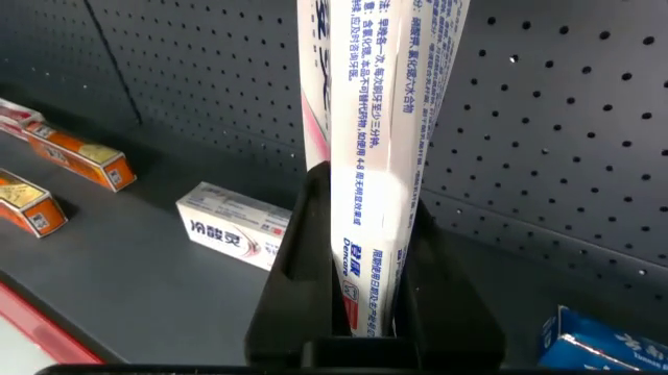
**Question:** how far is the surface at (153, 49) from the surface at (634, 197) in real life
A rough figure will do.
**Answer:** 59cm.

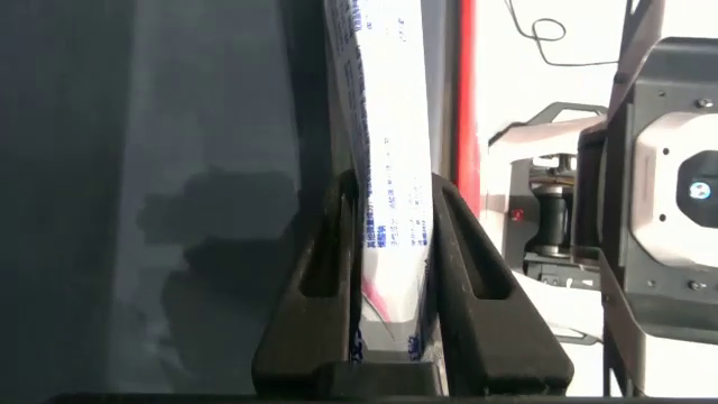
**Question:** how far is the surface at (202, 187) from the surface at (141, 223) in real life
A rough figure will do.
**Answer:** 3cm.

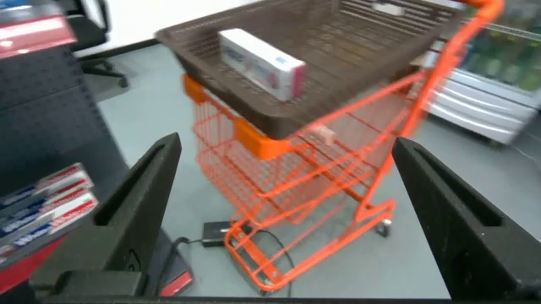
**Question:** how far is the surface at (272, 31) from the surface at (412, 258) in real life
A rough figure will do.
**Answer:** 103cm.

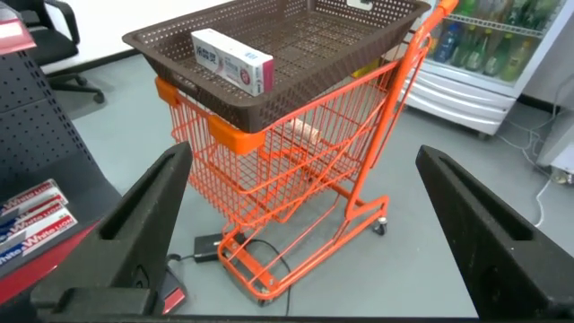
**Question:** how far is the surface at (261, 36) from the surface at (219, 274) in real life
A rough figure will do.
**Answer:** 83cm.

